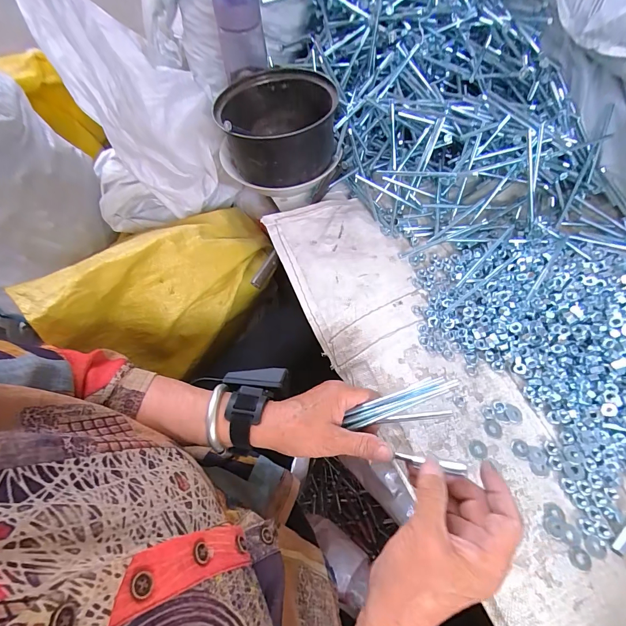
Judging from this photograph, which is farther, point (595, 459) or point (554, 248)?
point (554, 248)

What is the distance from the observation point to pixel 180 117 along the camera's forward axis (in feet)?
1.701

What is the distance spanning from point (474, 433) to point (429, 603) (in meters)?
0.193

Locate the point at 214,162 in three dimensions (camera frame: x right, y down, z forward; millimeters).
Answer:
(-161, -245, 549)

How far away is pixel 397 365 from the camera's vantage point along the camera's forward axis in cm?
41.3

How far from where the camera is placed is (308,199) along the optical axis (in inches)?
21.49

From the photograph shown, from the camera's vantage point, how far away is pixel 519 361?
15.71 inches

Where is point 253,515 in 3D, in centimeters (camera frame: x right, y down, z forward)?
(-5.5, 19.0, 31.5)

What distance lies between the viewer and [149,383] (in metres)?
0.333

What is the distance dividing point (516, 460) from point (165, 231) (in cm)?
51.3

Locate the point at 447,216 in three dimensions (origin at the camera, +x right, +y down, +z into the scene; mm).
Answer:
(207, -148, 517)

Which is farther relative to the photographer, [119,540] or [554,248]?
[554,248]

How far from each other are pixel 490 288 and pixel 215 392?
0.366 m

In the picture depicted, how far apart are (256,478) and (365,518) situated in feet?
1.360

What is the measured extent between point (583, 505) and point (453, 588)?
0.672 ft

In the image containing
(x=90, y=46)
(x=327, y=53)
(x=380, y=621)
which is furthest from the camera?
(x=327, y=53)

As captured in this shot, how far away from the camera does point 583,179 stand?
0.493 metres

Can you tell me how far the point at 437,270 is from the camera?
475 millimetres

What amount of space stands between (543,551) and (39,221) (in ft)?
2.259

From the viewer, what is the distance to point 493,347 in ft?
1.346

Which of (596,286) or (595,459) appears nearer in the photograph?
(595,459)

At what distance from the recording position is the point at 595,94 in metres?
0.470

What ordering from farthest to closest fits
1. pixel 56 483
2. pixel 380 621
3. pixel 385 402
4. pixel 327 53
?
pixel 327 53
pixel 385 402
pixel 380 621
pixel 56 483
